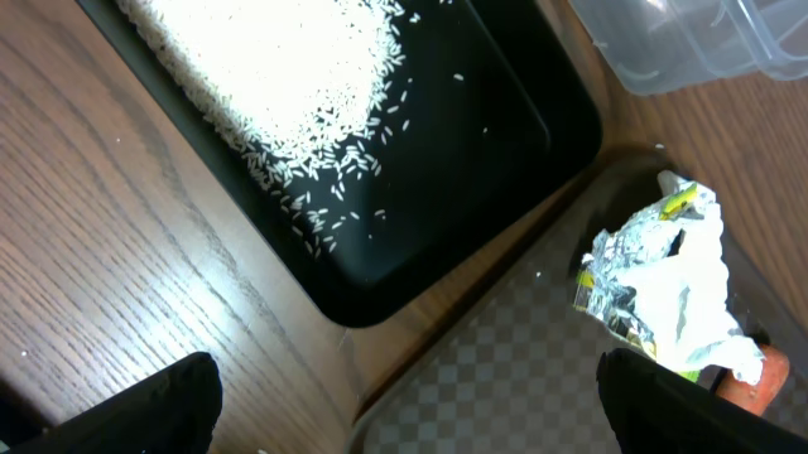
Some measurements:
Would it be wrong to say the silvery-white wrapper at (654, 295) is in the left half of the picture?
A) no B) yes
B
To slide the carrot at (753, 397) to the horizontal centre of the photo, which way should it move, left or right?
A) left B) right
A
